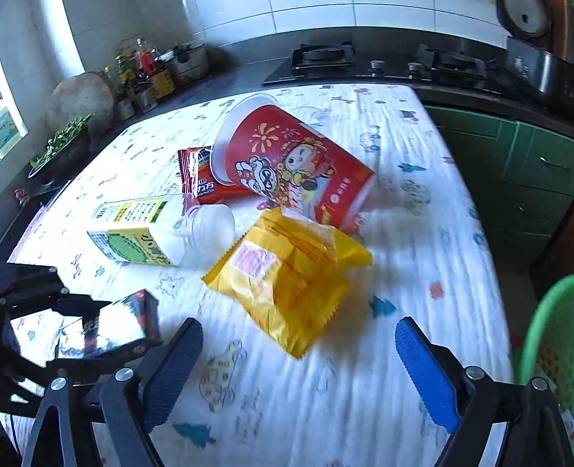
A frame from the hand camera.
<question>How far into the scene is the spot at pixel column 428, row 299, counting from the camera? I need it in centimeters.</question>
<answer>Close to 15.6 cm.</answer>
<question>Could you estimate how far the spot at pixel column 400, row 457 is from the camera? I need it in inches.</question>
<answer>Looks like 3.7 in.</answer>
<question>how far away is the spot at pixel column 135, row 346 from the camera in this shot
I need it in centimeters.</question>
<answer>13.6 cm, roughly.</answer>
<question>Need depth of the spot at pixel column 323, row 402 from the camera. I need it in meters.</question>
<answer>The camera is 0.127 m from the spot at pixel column 323, row 402.</answer>
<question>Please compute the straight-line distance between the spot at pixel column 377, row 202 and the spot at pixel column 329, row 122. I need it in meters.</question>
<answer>About 0.185 m apart.</answer>
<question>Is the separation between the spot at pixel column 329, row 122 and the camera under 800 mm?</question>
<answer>yes</answer>
